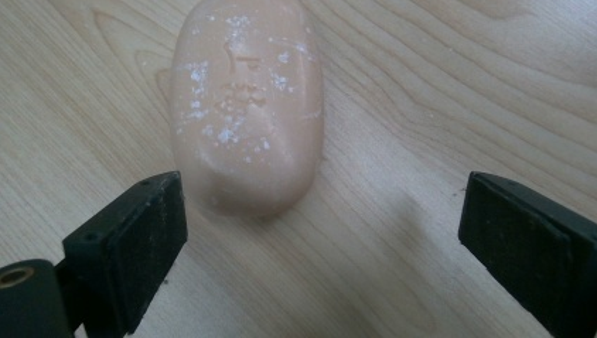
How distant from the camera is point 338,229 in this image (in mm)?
121

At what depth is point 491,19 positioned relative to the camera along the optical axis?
13.5cm

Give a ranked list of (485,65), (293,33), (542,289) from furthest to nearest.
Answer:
(485,65) → (293,33) → (542,289)

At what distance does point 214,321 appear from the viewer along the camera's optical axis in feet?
0.385

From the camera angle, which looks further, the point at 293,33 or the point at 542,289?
the point at 293,33

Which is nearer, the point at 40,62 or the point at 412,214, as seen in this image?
the point at 412,214

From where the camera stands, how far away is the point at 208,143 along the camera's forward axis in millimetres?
103

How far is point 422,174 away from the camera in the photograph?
0.406 feet

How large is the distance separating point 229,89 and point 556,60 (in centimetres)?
13.7

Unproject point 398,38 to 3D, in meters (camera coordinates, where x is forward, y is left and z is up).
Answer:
(0.136, -0.044, 0.058)

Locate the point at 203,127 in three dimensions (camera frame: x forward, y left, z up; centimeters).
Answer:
(10.4, 3.2, 1.4)

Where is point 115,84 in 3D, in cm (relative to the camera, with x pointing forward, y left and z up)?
(13.9, 8.3, 3.9)

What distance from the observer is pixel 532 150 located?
0.123m

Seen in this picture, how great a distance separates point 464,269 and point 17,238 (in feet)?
0.594

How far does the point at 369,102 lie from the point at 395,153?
0.024 metres

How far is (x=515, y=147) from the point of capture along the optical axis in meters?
0.124

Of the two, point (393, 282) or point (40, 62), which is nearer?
point (393, 282)

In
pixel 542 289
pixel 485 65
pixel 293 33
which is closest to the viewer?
pixel 542 289

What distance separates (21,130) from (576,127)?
0.779ft

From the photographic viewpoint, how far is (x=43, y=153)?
0.440 feet

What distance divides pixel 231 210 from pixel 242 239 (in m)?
0.021

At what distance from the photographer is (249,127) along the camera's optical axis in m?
0.103

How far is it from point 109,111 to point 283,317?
0.379ft
